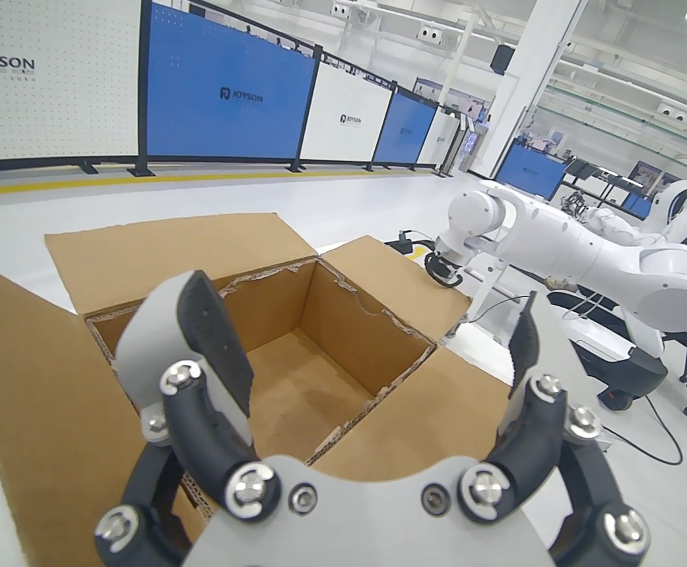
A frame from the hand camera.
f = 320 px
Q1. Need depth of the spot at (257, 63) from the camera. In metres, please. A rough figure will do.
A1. 2.5 m.

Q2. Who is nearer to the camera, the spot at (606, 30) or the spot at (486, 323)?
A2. The spot at (486, 323).

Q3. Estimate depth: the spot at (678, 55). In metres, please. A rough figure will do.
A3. 5.2 m.

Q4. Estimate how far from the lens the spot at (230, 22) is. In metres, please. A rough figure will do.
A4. 2.7 m.

